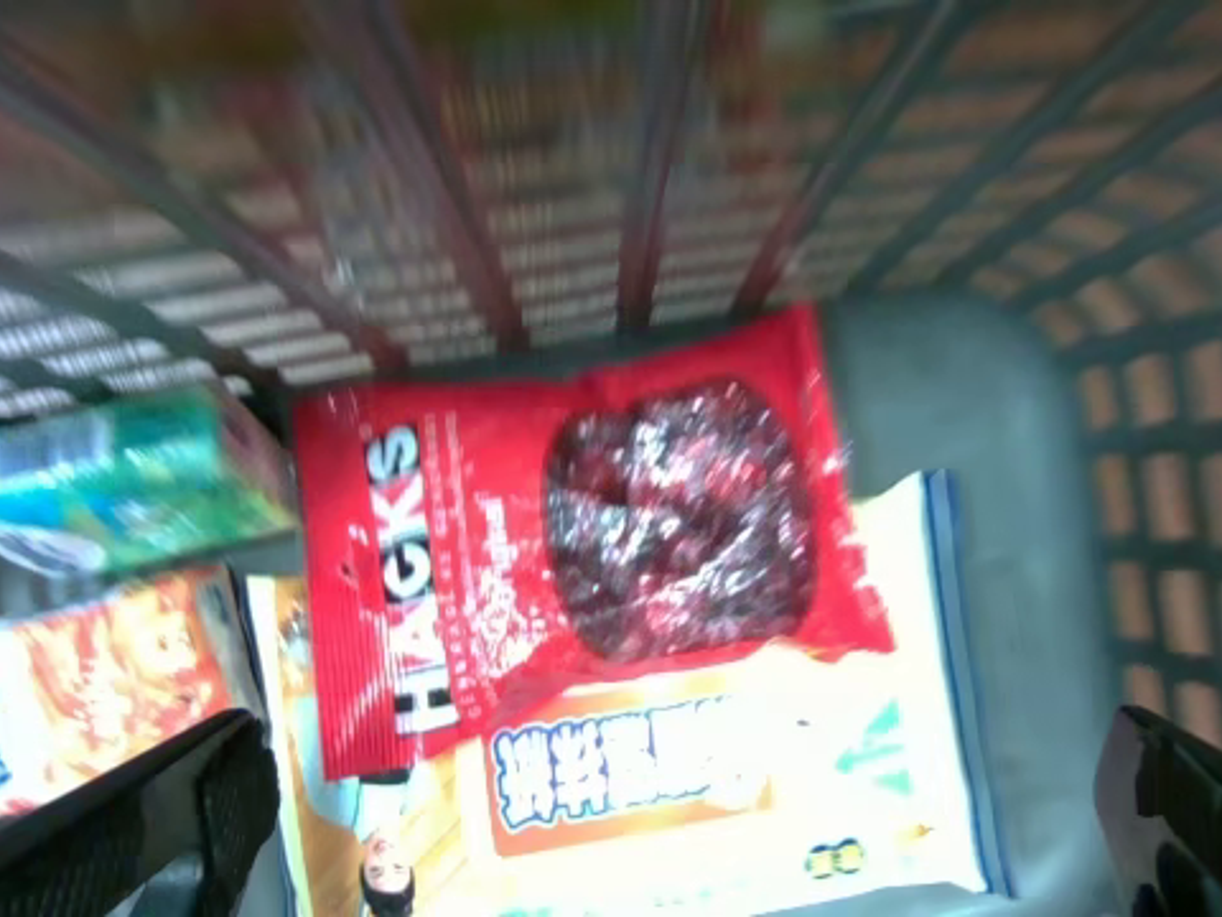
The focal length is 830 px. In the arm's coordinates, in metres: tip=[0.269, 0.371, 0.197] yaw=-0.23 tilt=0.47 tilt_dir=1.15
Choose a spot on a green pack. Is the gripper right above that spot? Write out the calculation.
Green pack: pixel (100, 487)
Spot straight below the gripper: (630, 574)
Offset right in the picture ≈ -0.136 m
Offset up in the picture ≈ 0.026 m
Picture right, in the arm's axes = (cos(yaw), sin(yaw)) = (cos(-0.23), sin(-0.23)) = (0.974, -0.228)
Picture up, in the arm's axes = (-sin(yaw), cos(yaw)) = (0.228, 0.974)
Move = offset right * picture right + offset up * picture up = -0.136 * (0.974, -0.228) + 0.026 * (0.228, 0.974) = (-0.127, 0.056) m
Target = tip + move = (0.269, 0.371) + (-0.127, 0.056) = (0.142, 0.427) m
Length of the move = sqrt((-0.127)^2 + 0.056^2) = 0.139 m
Lined up (within 0.02 m)? 0.139 >= 0.02, so no
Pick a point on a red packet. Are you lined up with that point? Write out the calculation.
Red packet: pixel (568, 548)
Spot straight below the gripper: (630, 574)
Offset right in the picture ≈ -0.019 m
Offset up in the picture ≈ 0.007 m
Picture right, in the arm's axes = (cos(yaw), sin(yaw)) = (cos(-0.23), sin(-0.23)) = (0.974, -0.228)
Picture up, in the arm's axes = (-sin(yaw), cos(yaw)) = (0.228, 0.974)
Move = offset right * picture right + offset up * picture up = -0.019 * (0.974, -0.228) + 0.007 * (0.228, 0.974) = (-0.017, 0.011) m
Target = tip + move = (0.269, 0.371) + (-0.017, 0.011) = (0.252, 0.382) m
Length of the move = sqrt((-0.017)^2 + 0.011^2) = 0.02025 m
Lined up (within 0.02 m)? 0.02025 >= 0.02, so no
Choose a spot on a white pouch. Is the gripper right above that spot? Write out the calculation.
White pouch: pixel (892, 739)
Spot straight below the gripper: (630, 574)
Offset right in the picture ≈ 0.087 m
Offset up in the picture ≈ -0.056 m
Picture right, in the arm's axes = (cos(yaw), sin(yaw)) = (cos(-0.23), sin(-0.23)) = (0.974, -0.228)
Picture up, in the arm's axes = (-sin(yaw), cos(yaw)) = (0.228, 0.974)
Move = offset right * picture right + offset up * picture up = 0.087 * (0.974, -0.228) + (-0.056) * (0.228, 0.974) = (0.072, -0.074) m
Target = tip + move = (0.269, 0.371) + (0.072, -0.074) = (0.341, 0.297) m
Length of the move = sqrt(0.072^2 + (-0.074)^2) = 0.103 m
Lined up (within 0.02 m)? 0.103 >= 0.02, so no
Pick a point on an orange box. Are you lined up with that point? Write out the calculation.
Orange box: pixel (90, 691)
Spot straight below the gripper: (630, 574)
Offset right in the picture ≈ -0.151 m
Offset up in the picture ≈ -0.032 m
Picture right, in the arm's axes = (cos(yaw), sin(yaw)) = (cos(-0.23), sin(-0.23)) = (0.974, -0.228)
Picture up, in the arm's axes = (-sin(yaw), cos(yaw)) = (0.228, 0.974)
Move = offset right * picture right + offset up * picture up = -0.151 * (0.974, -0.228) + (-0.032) * (0.228, 0.974) = (-0.154, 0.003) m
Target = tip + move = (0.269, 0.371) + (-0.154, 0.003) = (0.115, 0.374) m
Length of the move = sqrt((-0.154)^2 + 0.003^2) = 0.154 m
Lined up (within 0.02 m)? 0.154 >= 0.02, so no
